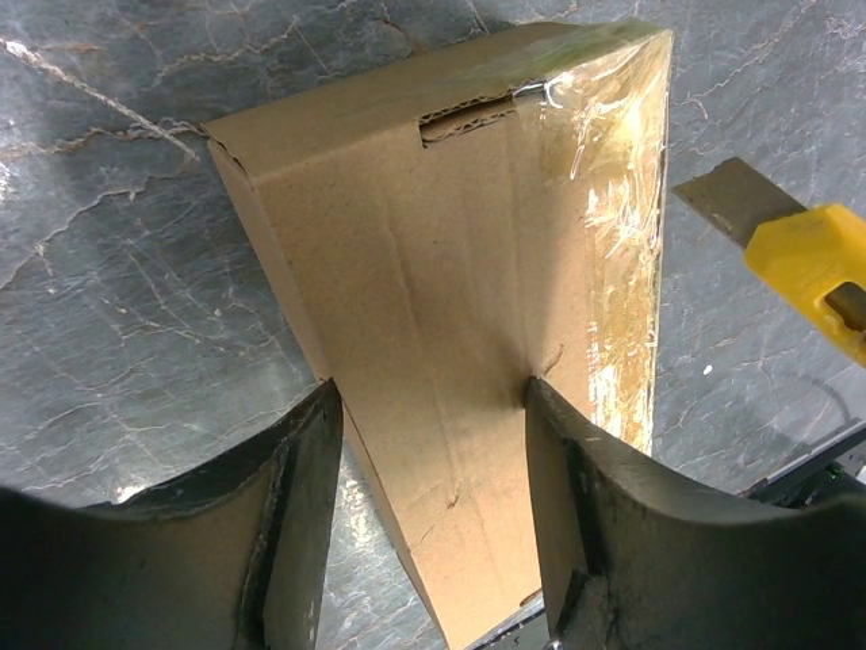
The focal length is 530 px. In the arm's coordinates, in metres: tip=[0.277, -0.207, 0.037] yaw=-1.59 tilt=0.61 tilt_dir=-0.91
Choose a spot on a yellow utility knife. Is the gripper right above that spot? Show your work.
Yellow utility knife: pixel (804, 251)
Where the gripper would land: (433, 395)
Error right in the picture ≈ 0.049 m
Error up in the picture ≈ 0.054 m
Picture right, in the arm's axes = (cos(yaw), sin(yaw)) = (cos(-1.59), sin(-1.59)) = (-0.019, -1.000)
Picture up, in the arm's axes = (-sin(yaw), cos(yaw)) = (1.000, -0.019)
Move = error right · picture right + error up · picture up = 0.049 · (-0.019, -1.000) + 0.054 · (1.000, -0.019) = (0.053, -0.050) m
New position = tip + move = (0.277, -0.207) + (0.053, -0.050) = (0.330, -0.257) m
Length of the move = √(0.053² + (-0.050)²) = 0.073 m
Lined up (within 0.02 m)? 0.073 ≥ 0.02, so no
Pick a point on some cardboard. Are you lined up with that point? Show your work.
Cardboard: pixel (413, 209)
Where the gripper would land: (433, 395)
Error right in the picture ≈ -0.013 m
Error up in the picture ≈ 0.061 m
Picture right, in the arm's axes = (cos(yaw), sin(yaw)) = (cos(-1.59), sin(-1.59)) = (-0.019, -1.000)
Picture up, in the arm's axes = (-sin(yaw), cos(yaw)) = (1.000, -0.019)
Move = error right · picture right + error up · picture up = -0.013 · (-0.019, -1.000) + 0.061 · (1.000, -0.019) = (0.061, 0.012) m
New position = tip + move = (0.277, -0.207) + (0.061, 0.012) = (0.338, -0.195) m
Length of the move = √(0.061² + 0.012²) = 0.062 m
Lined up (within 0.02 m)? 0.062 ≥ 0.02, so no
